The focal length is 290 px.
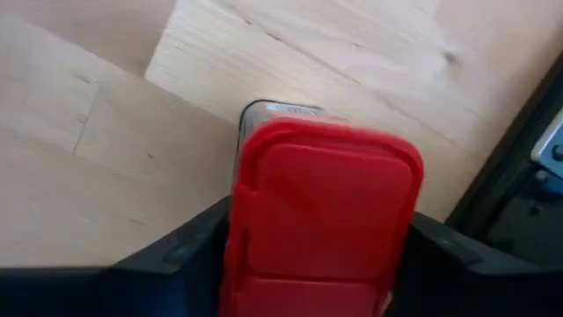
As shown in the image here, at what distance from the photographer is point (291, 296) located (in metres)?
0.078

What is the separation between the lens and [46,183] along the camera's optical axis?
0.141 meters

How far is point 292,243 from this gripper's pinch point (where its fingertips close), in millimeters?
37

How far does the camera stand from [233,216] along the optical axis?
0.071 meters

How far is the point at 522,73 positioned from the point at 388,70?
0.080 m

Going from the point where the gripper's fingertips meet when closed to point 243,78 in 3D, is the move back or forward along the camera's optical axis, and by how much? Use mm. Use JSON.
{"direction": "forward", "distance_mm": 31}

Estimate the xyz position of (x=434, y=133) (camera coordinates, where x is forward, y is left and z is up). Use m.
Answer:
(0.162, -0.086, 0.015)

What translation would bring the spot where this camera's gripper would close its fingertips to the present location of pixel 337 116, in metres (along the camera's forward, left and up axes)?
(0.042, -0.019, 0.041)

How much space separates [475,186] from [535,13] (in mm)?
97

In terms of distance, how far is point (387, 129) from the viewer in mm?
157

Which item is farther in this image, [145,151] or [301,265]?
[145,151]

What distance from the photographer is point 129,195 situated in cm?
14.8

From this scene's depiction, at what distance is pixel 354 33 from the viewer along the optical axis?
0.463ft

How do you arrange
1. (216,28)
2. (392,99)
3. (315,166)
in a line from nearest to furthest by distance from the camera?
1. (315,166)
2. (216,28)
3. (392,99)

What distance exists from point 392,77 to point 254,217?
118 mm

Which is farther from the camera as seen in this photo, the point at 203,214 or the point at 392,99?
the point at 392,99

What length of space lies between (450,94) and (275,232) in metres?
0.138

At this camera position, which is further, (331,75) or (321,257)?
(331,75)

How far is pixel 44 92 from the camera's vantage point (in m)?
0.130

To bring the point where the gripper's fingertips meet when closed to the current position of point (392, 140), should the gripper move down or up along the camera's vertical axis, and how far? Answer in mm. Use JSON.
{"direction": "up", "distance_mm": 23}

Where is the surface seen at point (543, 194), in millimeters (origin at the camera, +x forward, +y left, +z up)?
(141, -130, -17)

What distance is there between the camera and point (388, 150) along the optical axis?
2.72 inches

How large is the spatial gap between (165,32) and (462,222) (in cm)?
19.0

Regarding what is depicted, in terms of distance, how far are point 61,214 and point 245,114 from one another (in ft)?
0.358

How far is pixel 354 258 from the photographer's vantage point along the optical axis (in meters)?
0.076

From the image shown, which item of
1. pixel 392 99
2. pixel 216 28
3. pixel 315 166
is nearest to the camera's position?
pixel 315 166

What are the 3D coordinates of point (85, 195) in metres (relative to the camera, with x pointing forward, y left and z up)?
(0.145, 0.100, -0.018)
